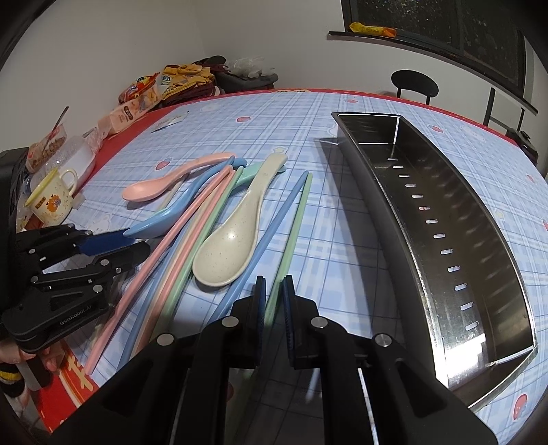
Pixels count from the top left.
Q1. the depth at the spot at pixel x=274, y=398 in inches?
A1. 3.5 in

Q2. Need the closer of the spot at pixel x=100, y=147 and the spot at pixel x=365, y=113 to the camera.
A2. The spot at pixel x=365, y=113

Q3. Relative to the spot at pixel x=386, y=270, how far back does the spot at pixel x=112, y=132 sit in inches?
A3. 15.5 in

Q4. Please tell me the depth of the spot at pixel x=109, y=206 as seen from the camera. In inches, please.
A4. 9.3 in

